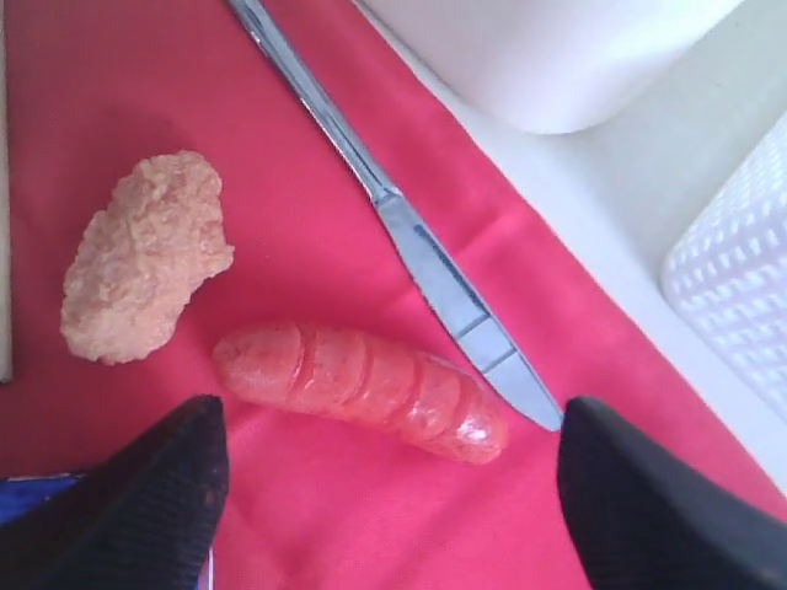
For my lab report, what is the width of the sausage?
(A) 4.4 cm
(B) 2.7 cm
B
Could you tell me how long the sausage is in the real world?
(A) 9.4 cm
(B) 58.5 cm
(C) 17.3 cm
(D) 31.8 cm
A
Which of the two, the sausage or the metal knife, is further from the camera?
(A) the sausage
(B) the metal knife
B
